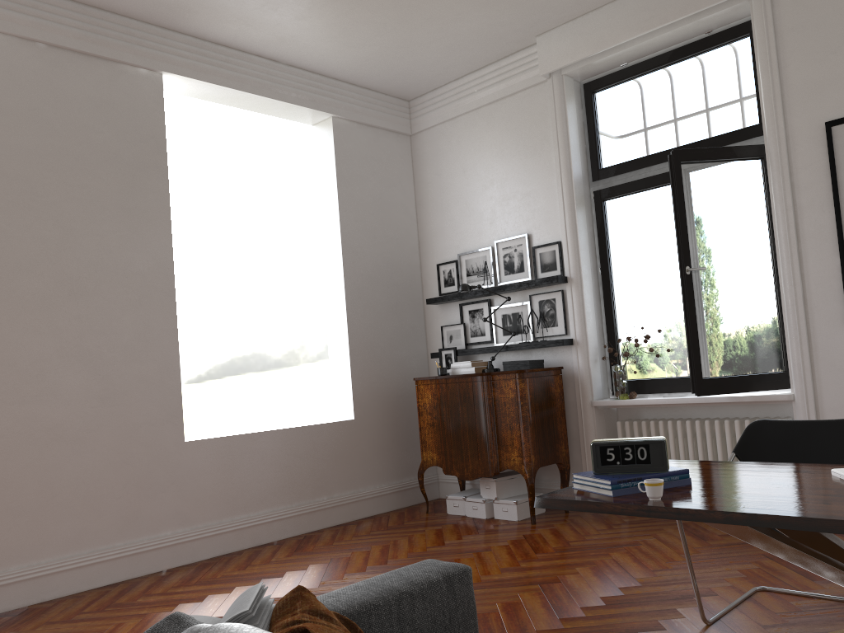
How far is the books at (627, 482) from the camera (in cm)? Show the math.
Edge pixels: (573, 481), (690, 479)
Real span ≈ 44.1 cm
Apparent span = √((690 − 573)² + (481 − 479)²) = 117 px
Focal length ≈ 730 px
Depth = focal length × real span / apparent span = 730 × 44.1 / 117 = 275.2 cm
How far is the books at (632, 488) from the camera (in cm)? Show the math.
Edge pixels: (573, 484), (689, 485)
Real span ≈ 44.1 cm
Apparent span = √((689 − 573)² + (485 − 484)²) = 116 px
Depth = focal length × real span / apparent span = 730 × 44.1 / 116 = 277.5 cm
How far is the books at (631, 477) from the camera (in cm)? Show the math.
Edge pixels: (573, 481), (689, 477)
Real span ≈ 43.8 cm
Apparent span = √((689 − 573)² + (481 − 477)²) = 116 px
Depth = focal length × real span / apparent span = 730 × 43.8 / 116 = 275.6 cm
